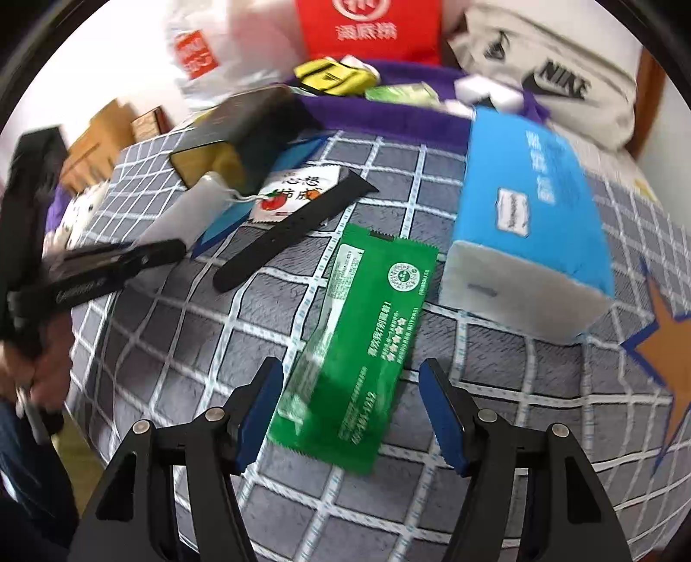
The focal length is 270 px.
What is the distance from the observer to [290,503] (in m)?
0.100

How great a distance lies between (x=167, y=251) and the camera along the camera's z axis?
16.0 cm

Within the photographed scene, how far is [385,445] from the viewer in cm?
11.3

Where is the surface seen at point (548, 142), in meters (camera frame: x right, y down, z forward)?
(0.134, -0.103, 0.121)

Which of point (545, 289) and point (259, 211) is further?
point (259, 211)

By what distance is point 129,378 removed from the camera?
134 mm

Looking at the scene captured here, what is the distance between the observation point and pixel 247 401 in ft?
0.261

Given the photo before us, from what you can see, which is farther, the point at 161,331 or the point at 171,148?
the point at 171,148

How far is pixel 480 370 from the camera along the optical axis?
12.0 centimetres

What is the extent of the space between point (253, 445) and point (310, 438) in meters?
0.049

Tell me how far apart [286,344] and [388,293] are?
2.41 inches

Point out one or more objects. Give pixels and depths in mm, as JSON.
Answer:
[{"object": "black watch strap", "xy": [294, 229], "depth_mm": 176}, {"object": "green packet", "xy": [367, 342], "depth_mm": 129}, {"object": "blue tissue pack", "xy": [531, 208], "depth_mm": 96}, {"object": "white tomato sachet", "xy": [294, 195], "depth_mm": 193}]

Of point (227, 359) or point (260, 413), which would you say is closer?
point (260, 413)

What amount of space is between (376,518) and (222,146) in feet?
0.827

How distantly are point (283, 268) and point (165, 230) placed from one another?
10.3 centimetres

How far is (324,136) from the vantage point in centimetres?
23.6

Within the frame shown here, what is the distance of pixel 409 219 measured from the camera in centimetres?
17.5

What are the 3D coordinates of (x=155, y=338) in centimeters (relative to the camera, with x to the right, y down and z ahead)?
(-14.0, 3.2, 15.1)
